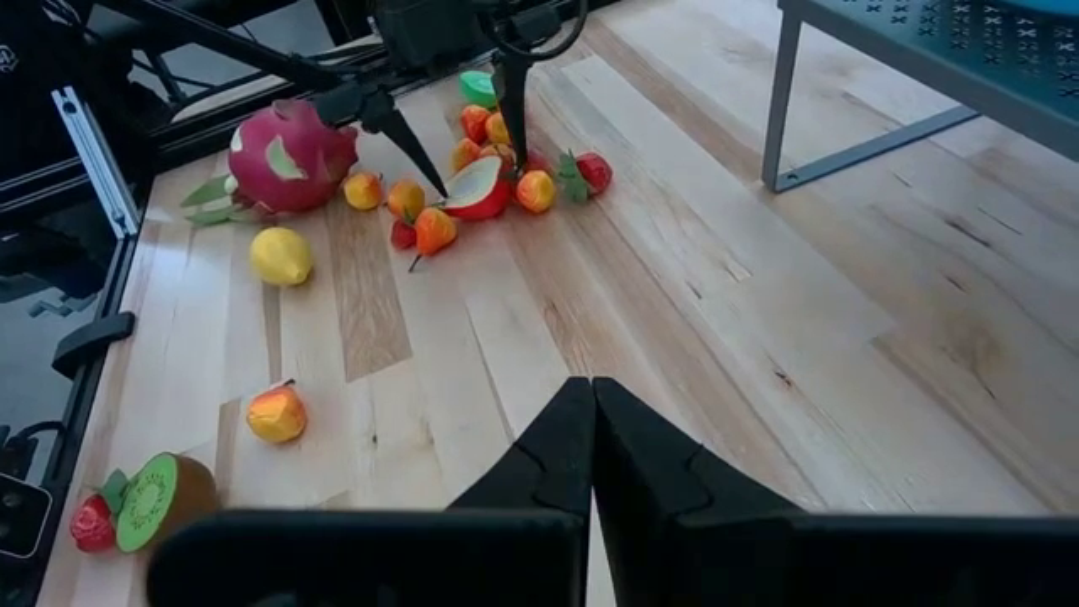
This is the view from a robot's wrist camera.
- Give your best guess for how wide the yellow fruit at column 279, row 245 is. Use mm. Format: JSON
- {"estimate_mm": 43}
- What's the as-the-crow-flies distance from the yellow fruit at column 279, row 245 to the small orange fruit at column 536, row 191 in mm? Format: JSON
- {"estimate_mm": 198}
